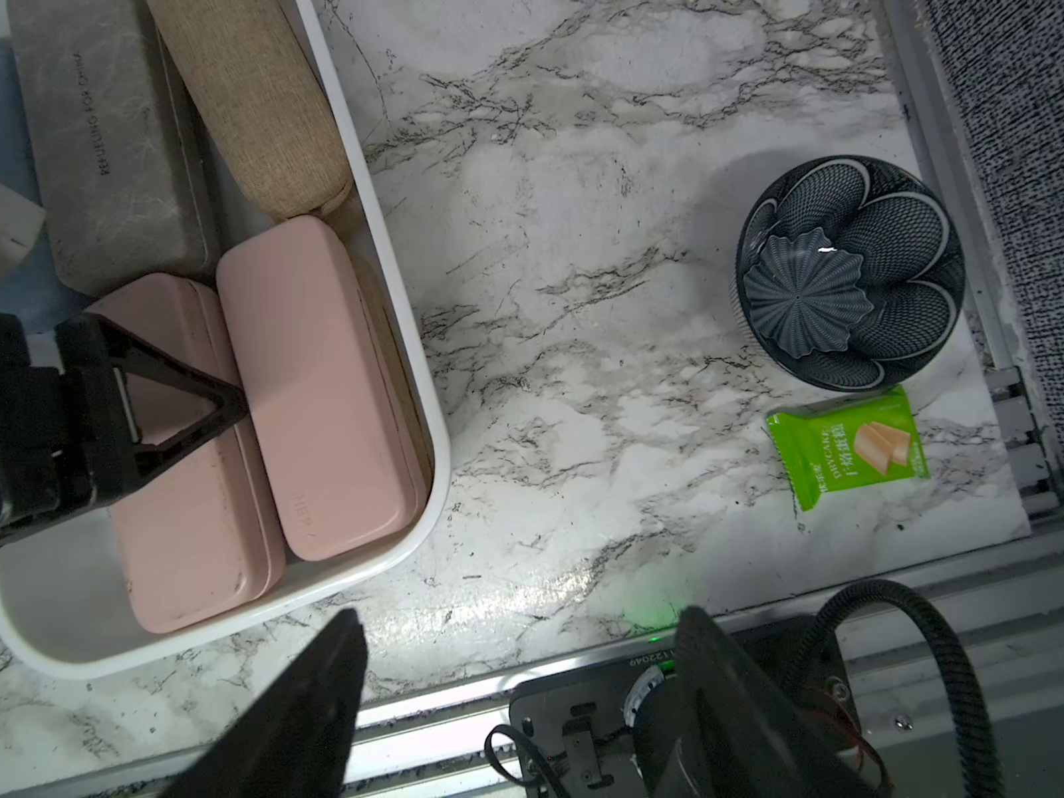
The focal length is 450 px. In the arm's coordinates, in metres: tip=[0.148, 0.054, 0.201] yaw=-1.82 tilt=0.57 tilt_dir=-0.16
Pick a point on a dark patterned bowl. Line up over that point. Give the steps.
Dark patterned bowl: at (852, 276)
Spot straight below the gripper: (543, 509)
Offset right in the image ≈ 0.188 m
Offset up in the image ≈ 0.134 m
Image right, in the arm's axes = (cos(yaw), sin(yaw)) = (cos(-1.82), sin(-1.82)) = (-0.247, -0.969)
Image up, in the arm's axes = (-sin(yaw), cos(yaw)) = (0.969, -0.247)
Move = offset right × image right + offset up × image up = 0.188 × (-0.247, -0.969) + 0.134 × (0.969, -0.247) = (0.083, -0.215) m
New position = tip + move = (0.148, 0.054) + (0.083, -0.215) = (0.231, -0.161) m
Distance to move = √(0.083² + (-0.215)²) = 0.230 m
Lined up to begin with (within 0.02 m)? 0.230 ≥ 0.02, so no
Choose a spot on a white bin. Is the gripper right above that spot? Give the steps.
White bin: at (327, 588)
Spot straight below the gripper: (543, 509)
Offset right in the image ≈ -0.106 m
Offset up in the image ≈ -0.029 m
Image right, in the arm's axes = (cos(yaw), sin(yaw)) = (cos(-1.82), sin(-1.82)) = (-0.247, -0.969)
Image up, in the arm's axes = (-sin(yaw), cos(yaw)) = (0.969, -0.247)
Move = offset right × image right + offset up × image up = -0.106 × (-0.247, -0.969) + (-0.029) × (0.969, -0.247) = (-0.002, 0.110) m
New position = tip + move = (0.148, 0.054) + (-0.002, 0.110) = (0.146, 0.164) m
Distance to move = √((-0.002)² + 0.110²) = 0.110 m
Lined up (within 0.02 m)? 0.110 ≥ 0.02, so no
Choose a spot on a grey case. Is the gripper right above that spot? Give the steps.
Grey case: at (104, 139)
Spot straight below the gripper: (543, 509)
Offset right in the image ≈ -0.235 m
Offset up in the image ≈ 0.189 m
Image right, in the arm's axes = (cos(yaw), sin(yaw)) = (cos(-1.82), sin(-1.82)) = (-0.247, -0.969)
Image up, in the arm's axes = (-sin(yaw), cos(yaw)) = (0.969, -0.247)
Move = offset right × image right + offset up × image up = -0.235 × (-0.247, -0.969) + 0.189 × (0.969, -0.247) = (0.241, 0.181) m
New position = tip + move = (0.148, 0.054) + (0.241, 0.181) = (0.389, 0.235) m
Distance to move = √(0.241² + 0.181²) = 0.301 m
Lined up (within 0.02 m)? 0.301 ≥ 0.02, so no
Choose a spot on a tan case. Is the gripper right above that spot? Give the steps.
Tan case: at (251, 96)
Spot straight below the gripper: (543, 509)
Offset right in the image ≈ -0.153 m
Offset up in the image ≈ 0.208 m
Image right, in the arm's axes = (cos(yaw), sin(yaw)) = (cos(-1.82), sin(-1.82)) = (-0.247, -0.969)
Image up, in the arm's axes = (-sin(yaw), cos(yaw)) = (0.969, -0.247)
Move = offset right × image right + offset up × image up = -0.153 × (-0.247, -0.969) + 0.208 × (0.969, -0.247) = (0.239, 0.097) m
New position = tip + move = (0.148, 0.054) + (0.239, 0.097) = (0.387, 0.151) m
Distance to move = √(0.239² + 0.097²) = 0.258 m
Lined up (within 0.02 m)? 0.258 ≥ 0.02, so no
